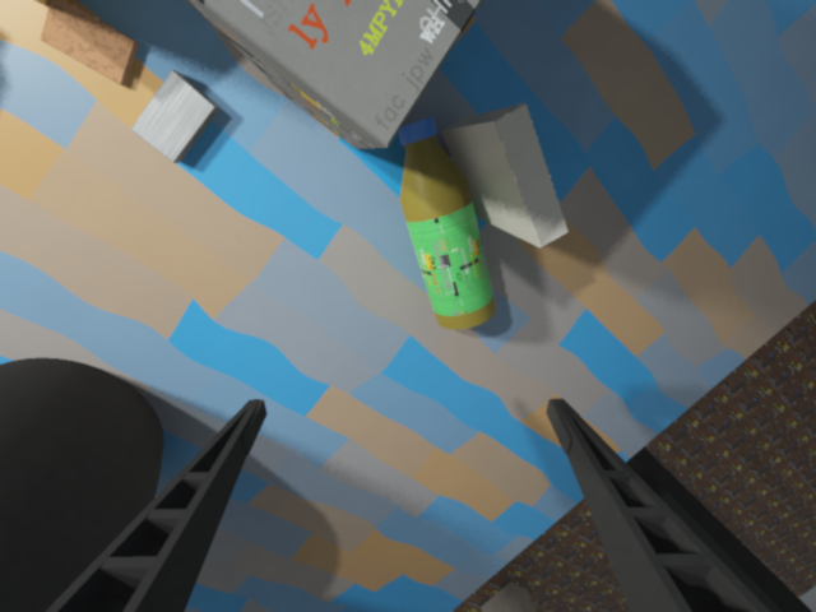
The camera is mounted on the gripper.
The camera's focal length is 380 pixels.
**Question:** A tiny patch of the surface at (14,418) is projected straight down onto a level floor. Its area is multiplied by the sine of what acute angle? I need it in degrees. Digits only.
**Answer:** 7

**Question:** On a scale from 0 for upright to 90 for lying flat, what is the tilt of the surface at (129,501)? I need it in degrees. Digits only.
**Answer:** 8

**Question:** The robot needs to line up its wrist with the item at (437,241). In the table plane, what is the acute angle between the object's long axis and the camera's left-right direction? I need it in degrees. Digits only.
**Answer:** 73

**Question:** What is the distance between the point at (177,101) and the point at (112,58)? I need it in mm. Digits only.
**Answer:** 49

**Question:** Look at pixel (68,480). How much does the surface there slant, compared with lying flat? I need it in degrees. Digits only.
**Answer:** 85

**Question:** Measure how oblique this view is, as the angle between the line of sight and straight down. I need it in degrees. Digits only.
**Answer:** 24

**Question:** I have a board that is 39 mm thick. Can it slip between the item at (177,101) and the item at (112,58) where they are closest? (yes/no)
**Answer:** No

